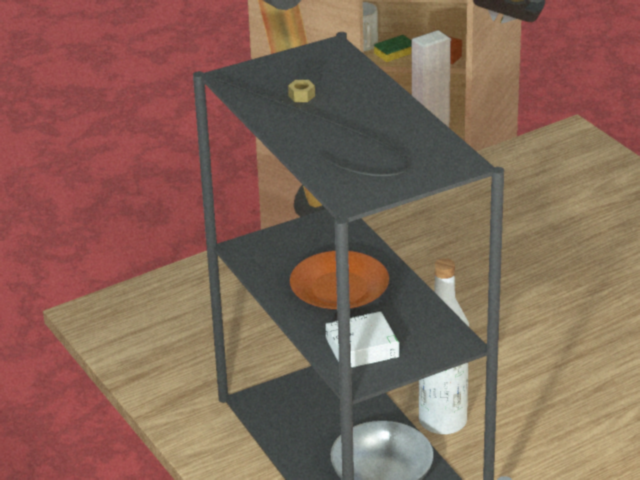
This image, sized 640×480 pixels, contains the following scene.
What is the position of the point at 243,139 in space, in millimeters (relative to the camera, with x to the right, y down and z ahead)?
(-221, -290, 5296)

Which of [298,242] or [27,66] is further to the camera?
[27,66]

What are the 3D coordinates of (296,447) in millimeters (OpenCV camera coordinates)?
(-37, 323, 2856)

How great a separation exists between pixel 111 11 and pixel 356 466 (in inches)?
135.01

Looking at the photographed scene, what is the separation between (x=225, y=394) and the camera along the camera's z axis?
295.1cm

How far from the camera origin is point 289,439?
287.2cm

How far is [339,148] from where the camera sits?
2.446m

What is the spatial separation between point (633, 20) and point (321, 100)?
345.2 cm

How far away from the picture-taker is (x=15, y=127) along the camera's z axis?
17.681 feet

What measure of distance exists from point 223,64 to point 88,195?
79.8cm

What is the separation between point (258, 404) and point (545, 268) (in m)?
0.616

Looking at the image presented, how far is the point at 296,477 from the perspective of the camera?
9.182ft

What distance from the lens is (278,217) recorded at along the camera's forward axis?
15.300ft

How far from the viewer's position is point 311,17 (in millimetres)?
4263

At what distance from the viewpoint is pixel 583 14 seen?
230.79 inches

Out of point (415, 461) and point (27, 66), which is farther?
point (27, 66)

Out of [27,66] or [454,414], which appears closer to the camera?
[454,414]
